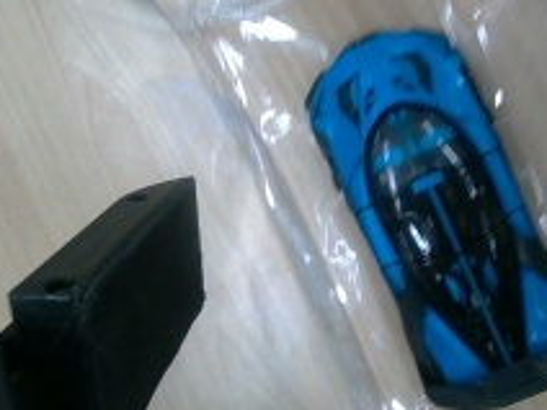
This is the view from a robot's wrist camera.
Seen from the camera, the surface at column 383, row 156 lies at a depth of 21 centimetres.
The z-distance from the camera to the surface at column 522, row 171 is 23 centimetres.
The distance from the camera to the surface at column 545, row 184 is 22 centimetres.
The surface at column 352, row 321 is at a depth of 25 centimetres.
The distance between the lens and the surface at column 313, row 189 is 25 centimetres.
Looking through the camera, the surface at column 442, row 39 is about 21 centimetres away.
